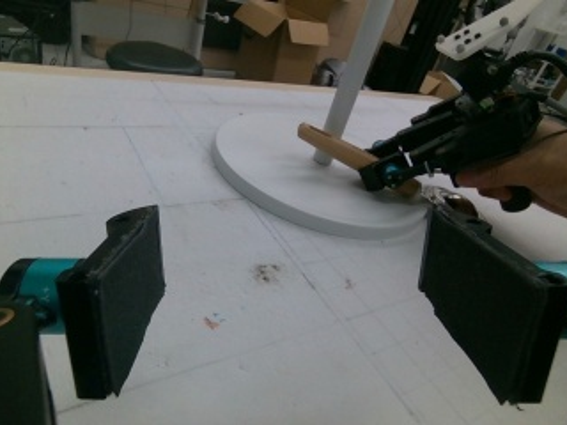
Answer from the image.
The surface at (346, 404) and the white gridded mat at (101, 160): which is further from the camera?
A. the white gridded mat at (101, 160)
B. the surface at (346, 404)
A
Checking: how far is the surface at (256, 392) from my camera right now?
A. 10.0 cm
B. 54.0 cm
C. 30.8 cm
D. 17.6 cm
D
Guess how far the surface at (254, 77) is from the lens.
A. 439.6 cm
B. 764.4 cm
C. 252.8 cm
C
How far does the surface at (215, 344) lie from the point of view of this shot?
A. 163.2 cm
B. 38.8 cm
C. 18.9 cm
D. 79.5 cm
C
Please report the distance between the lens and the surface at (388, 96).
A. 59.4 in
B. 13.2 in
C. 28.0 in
C
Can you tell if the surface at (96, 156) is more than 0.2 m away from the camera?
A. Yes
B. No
A
